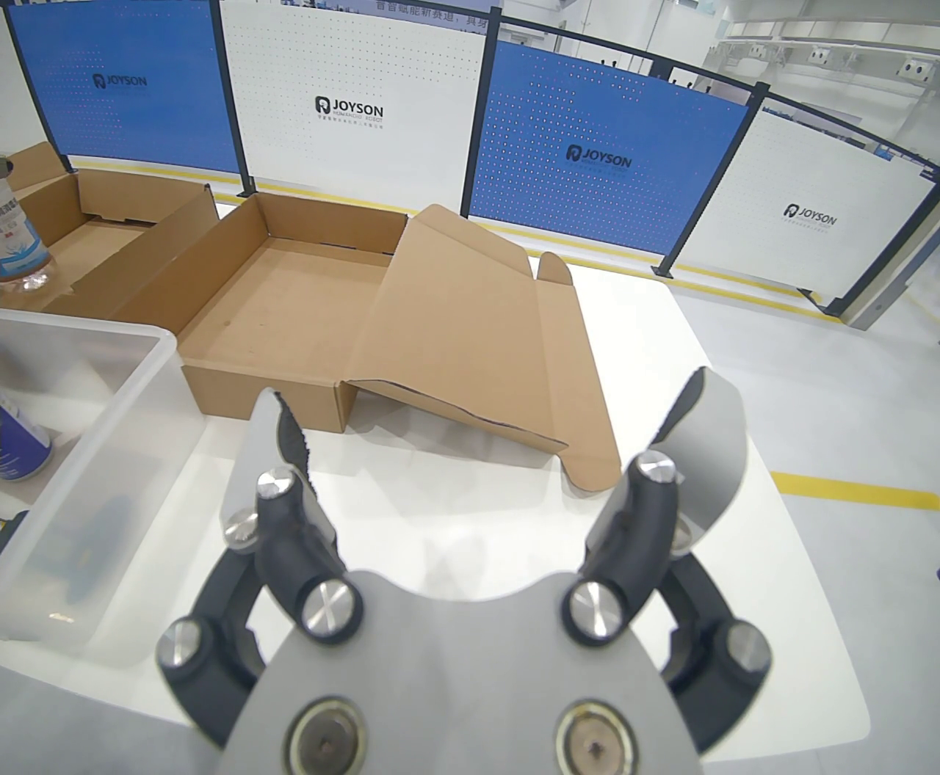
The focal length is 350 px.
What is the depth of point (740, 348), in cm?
194.0
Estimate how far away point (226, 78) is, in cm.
190.9
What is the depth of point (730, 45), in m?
2.29
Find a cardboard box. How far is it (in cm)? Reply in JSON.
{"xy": [295, 297], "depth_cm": 42.7}
